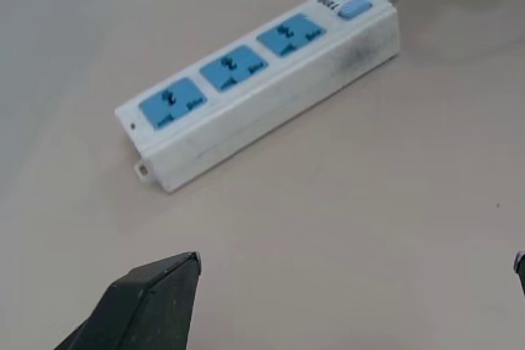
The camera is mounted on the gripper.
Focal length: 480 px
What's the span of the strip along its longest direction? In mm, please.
Looks like 171 mm.
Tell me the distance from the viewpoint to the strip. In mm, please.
Its depth is about 264 mm.
